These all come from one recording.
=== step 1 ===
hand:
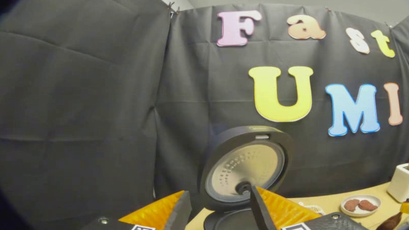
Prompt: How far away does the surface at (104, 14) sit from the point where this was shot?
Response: 557 mm

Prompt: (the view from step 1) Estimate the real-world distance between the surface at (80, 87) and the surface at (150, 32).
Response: 605 mm

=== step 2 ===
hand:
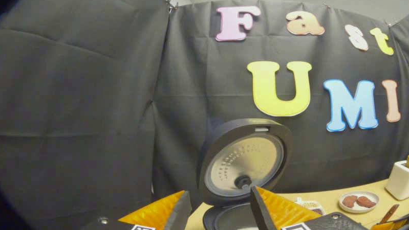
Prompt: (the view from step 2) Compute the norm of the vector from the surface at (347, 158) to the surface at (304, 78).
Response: 565 mm

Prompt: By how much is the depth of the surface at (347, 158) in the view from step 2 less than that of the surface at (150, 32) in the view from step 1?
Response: 269 mm

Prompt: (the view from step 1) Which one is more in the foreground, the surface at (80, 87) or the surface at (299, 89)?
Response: The surface at (80, 87)

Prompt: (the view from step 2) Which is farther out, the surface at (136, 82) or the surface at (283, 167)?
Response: The surface at (136, 82)

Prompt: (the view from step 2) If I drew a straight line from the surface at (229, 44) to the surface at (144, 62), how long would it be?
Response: 498 mm

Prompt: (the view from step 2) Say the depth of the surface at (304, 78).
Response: 707 mm

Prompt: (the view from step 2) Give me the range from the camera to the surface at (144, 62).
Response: 836 mm

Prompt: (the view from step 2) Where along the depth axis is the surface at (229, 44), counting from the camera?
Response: 849 mm

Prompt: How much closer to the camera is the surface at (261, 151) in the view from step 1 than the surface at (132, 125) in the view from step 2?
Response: 414 mm

